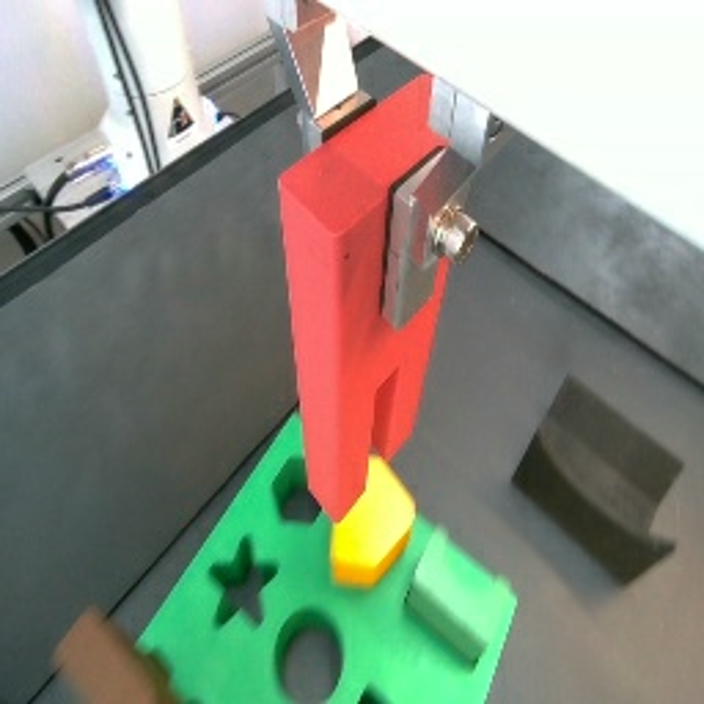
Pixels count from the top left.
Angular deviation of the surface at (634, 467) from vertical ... 39°
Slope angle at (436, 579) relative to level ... 0°
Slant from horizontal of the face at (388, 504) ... 1°
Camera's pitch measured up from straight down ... 38°
